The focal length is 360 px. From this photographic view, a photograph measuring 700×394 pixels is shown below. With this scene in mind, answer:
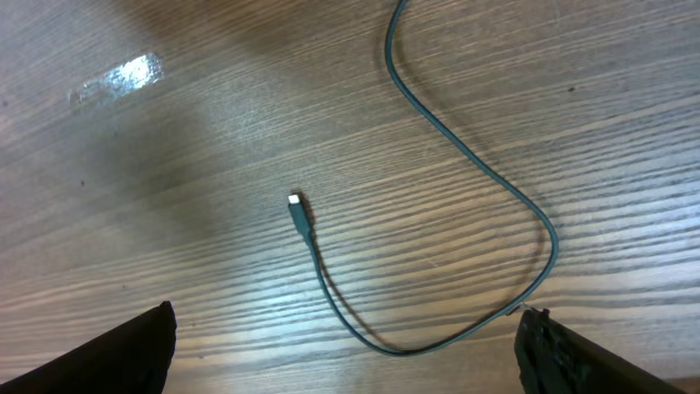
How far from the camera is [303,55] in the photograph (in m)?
0.220

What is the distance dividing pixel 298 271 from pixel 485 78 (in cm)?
19.2

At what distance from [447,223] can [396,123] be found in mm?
78

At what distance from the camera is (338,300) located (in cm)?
28.6

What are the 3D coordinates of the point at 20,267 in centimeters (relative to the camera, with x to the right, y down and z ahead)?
(-31.7, 6.9, 34.2)

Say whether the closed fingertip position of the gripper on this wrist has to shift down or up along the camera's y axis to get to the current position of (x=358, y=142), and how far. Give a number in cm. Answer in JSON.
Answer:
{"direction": "up", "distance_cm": 7.0}

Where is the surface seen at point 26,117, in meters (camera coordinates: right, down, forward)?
(-0.251, -0.062, 0.276)

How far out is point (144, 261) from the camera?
0.308m

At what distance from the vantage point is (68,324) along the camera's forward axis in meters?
0.361

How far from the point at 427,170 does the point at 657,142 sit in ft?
0.429

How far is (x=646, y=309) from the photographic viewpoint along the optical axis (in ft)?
0.789

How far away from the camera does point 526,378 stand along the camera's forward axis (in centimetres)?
9.0

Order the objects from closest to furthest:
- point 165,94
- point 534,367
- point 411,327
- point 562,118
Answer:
1. point 534,367
2. point 562,118
3. point 165,94
4. point 411,327

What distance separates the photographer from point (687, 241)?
0.219 meters

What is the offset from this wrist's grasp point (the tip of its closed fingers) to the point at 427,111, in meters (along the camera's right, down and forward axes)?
(0.049, -0.087, 0.121)

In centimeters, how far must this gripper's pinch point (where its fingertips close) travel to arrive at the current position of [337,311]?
19.2

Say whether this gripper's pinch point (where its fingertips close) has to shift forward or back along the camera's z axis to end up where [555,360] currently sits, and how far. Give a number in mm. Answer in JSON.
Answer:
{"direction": "back", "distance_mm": 17}

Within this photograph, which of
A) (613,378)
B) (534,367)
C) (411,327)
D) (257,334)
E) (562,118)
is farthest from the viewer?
(257,334)

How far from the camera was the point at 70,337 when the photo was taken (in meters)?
0.368

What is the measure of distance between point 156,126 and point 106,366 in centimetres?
22.7

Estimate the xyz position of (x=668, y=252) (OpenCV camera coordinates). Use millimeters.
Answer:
(205, 36, 224)

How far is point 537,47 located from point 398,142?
94 mm

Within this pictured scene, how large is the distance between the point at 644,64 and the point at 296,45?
0.195 metres

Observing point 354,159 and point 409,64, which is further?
point 354,159

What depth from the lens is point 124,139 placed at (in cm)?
26.7

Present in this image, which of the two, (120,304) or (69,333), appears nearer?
(120,304)

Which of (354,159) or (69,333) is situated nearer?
(354,159)
